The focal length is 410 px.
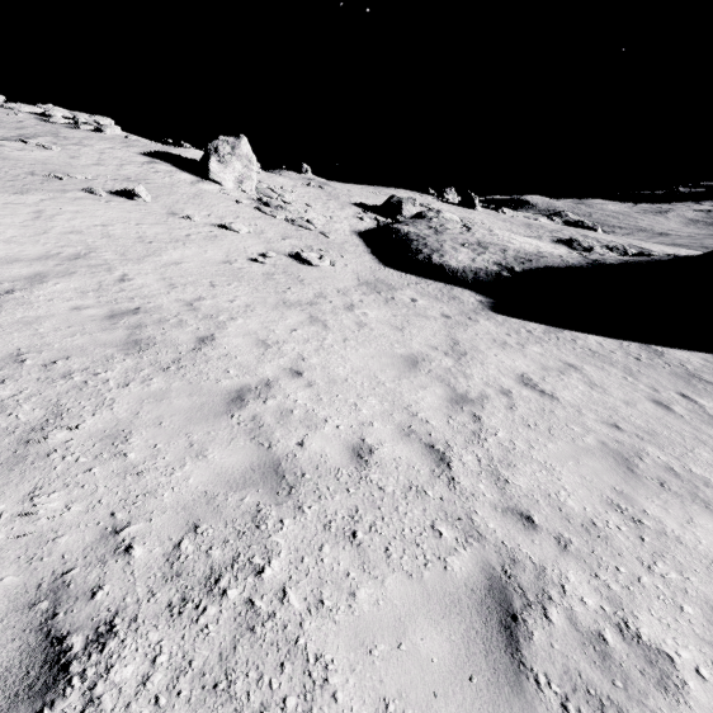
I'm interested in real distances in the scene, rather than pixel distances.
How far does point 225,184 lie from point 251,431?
76.4 ft

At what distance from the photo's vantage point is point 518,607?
3.41m

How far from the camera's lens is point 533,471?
5434 millimetres

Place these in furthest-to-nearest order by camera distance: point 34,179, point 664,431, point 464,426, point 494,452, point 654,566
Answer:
point 34,179 → point 664,431 → point 464,426 → point 494,452 → point 654,566

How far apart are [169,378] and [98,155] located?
23551mm

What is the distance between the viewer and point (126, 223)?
14681 mm

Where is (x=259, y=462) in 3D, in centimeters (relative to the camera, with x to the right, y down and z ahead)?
(-108, 118, 467)

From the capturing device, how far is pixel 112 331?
743 centimetres

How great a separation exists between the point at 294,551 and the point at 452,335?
28.7 feet

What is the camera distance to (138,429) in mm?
4905

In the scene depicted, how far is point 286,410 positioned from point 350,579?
111 inches

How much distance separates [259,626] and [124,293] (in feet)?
28.1

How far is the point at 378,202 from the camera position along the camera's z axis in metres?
39.8

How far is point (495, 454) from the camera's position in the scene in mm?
5683

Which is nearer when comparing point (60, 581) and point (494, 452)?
point (60, 581)

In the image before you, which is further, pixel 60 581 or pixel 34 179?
pixel 34 179

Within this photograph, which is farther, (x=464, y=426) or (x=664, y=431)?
(x=664, y=431)

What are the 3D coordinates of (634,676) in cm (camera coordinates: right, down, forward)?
(206, 236, 299)

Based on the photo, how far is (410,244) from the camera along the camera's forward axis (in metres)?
21.9

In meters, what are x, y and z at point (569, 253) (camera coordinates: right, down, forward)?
(13.98, -6.81, 25.74)

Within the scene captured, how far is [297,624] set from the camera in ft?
9.90

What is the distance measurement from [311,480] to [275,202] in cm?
2248

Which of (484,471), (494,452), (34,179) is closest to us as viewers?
(484,471)
